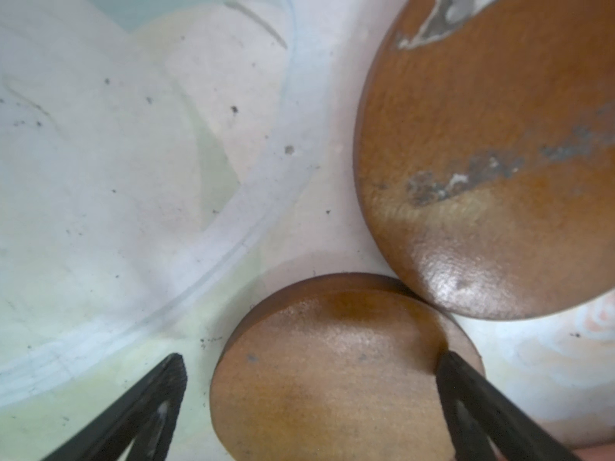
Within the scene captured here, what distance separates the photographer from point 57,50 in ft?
0.240

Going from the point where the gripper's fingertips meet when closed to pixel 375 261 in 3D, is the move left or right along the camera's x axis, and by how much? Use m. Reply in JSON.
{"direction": "right", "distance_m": 0.022}

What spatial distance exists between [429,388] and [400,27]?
4.53 inches

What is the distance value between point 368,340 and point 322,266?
30 mm

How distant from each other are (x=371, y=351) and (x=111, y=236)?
100 mm

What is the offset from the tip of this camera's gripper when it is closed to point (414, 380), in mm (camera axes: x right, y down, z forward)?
(39, 7, 4)

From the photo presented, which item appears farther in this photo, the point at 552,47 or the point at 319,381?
the point at 319,381

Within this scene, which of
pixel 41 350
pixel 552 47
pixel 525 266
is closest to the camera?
pixel 552 47

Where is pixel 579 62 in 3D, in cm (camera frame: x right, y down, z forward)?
(7.0, -4.1, 6.4)

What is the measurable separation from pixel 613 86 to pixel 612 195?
0.030 meters

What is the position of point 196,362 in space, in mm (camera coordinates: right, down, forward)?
(-47, 52, 113)

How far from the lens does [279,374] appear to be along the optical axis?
9.9 cm

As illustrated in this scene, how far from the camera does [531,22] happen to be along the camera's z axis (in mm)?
61

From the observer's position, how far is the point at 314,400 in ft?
0.343

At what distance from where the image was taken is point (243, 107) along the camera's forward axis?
0.255 ft

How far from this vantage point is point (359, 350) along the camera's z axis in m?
0.095

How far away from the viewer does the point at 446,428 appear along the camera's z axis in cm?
11.0

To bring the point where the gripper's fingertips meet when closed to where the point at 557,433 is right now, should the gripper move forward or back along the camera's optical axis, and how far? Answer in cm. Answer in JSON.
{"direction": "forward", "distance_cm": 3.0}

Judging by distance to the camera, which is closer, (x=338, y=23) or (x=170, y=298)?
(x=338, y=23)

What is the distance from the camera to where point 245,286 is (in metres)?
0.099

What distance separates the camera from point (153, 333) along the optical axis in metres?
0.107

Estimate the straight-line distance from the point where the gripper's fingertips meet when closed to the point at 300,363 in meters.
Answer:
0.006

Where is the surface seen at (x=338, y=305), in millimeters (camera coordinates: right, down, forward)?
(11, 24, 89)

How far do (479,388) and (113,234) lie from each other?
126mm

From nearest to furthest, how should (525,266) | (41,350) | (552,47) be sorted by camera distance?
(552,47), (525,266), (41,350)

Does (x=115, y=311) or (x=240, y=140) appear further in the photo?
(x=115, y=311)

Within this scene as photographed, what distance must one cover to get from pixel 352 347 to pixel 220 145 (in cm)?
7.9
